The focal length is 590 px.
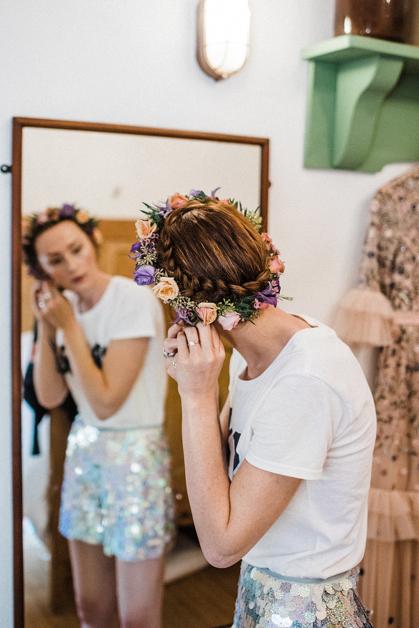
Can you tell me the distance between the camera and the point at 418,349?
1.65m

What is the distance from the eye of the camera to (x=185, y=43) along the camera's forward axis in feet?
4.45

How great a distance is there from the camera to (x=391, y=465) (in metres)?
1.65

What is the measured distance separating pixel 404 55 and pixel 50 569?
1.42m

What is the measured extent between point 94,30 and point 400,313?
41.9 inches

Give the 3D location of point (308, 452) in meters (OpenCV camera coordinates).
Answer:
(0.15, 0.21, 0.90)

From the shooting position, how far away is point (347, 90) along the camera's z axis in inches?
58.3

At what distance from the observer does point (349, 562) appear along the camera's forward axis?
1.03 meters

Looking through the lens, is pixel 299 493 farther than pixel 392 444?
No

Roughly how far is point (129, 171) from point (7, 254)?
314 millimetres

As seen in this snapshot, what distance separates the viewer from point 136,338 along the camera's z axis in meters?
1.33

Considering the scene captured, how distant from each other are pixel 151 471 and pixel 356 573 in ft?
1.68

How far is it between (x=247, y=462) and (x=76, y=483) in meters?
0.52

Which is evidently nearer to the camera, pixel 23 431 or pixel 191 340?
pixel 191 340

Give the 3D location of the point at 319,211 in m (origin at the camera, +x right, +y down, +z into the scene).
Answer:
(0.30, -0.28, 1.60)

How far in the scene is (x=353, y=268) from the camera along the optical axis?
65.9 inches

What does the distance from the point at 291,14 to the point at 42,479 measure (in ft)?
4.15

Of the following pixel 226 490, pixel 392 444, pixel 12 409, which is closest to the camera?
pixel 226 490

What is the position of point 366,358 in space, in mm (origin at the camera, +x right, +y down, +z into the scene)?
(461, 131, 1717)

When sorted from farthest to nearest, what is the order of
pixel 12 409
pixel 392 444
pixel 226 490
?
pixel 392 444 → pixel 12 409 → pixel 226 490

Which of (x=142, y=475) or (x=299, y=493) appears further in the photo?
(x=142, y=475)

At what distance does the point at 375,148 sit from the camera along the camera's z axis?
1.63 metres

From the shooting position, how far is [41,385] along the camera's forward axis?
4.11 ft
